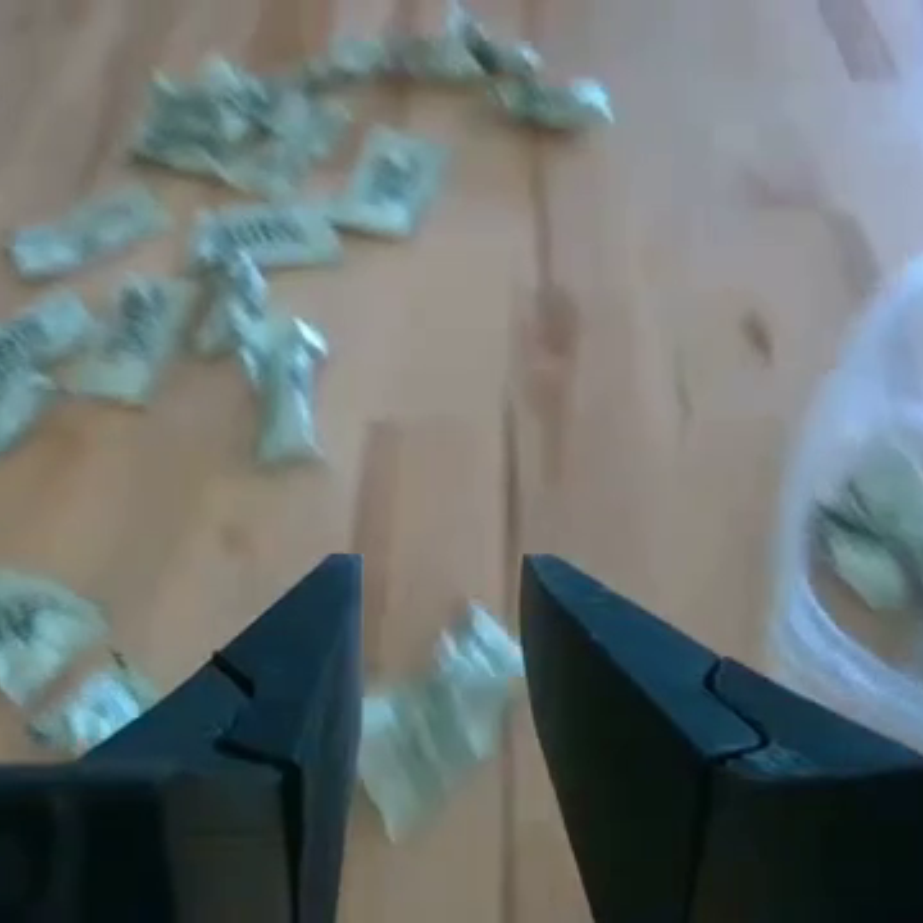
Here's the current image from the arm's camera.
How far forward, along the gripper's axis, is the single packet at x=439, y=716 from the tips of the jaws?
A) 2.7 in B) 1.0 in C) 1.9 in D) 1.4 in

A

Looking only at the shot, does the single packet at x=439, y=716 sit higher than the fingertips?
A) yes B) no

B

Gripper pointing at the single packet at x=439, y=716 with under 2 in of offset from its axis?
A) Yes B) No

B

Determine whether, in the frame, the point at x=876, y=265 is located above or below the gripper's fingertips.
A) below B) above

B

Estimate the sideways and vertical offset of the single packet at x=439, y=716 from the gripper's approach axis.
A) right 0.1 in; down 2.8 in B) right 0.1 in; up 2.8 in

A

